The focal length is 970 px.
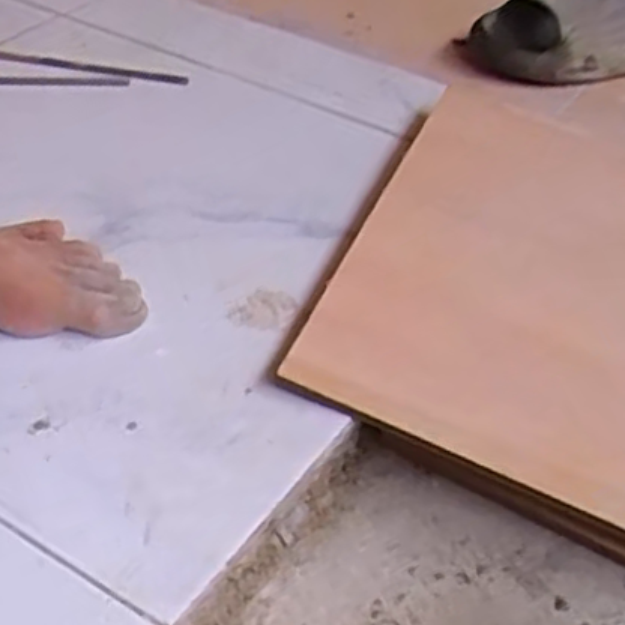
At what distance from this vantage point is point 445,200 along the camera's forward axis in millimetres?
754

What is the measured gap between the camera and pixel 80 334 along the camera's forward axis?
22.96 inches

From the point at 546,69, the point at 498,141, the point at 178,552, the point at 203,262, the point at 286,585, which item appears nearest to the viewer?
the point at 178,552

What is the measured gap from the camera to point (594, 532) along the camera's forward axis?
56.9 cm

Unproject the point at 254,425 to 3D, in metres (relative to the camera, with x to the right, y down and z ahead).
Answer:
(-0.034, 0.065, 0.551)

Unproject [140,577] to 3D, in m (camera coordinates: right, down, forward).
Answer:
(-0.084, 0.130, 0.459)

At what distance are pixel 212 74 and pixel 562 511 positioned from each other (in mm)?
537

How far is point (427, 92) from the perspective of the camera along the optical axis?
89.3cm

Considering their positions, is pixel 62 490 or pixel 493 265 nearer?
pixel 62 490

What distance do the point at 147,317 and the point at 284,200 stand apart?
0.20 m

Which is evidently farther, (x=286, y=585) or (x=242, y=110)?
(x=242, y=110)

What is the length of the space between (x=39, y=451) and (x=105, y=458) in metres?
0.04

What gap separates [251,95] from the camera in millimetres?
905

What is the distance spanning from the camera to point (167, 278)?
64.7cm

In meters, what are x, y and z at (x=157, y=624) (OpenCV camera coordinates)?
(-0.072, 0.146, 0.437)

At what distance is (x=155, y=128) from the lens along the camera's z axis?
0.89 meters

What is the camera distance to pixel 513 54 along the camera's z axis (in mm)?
1033

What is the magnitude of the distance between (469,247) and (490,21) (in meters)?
0.40

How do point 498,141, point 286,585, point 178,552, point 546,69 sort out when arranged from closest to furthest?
point 178,552 → point 286,585 → point 498,141 → point 546,69

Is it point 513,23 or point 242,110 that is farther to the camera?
point 513,23

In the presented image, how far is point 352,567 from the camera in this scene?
55.5 centimetres

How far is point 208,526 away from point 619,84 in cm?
73.2

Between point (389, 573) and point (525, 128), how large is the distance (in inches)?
19.51
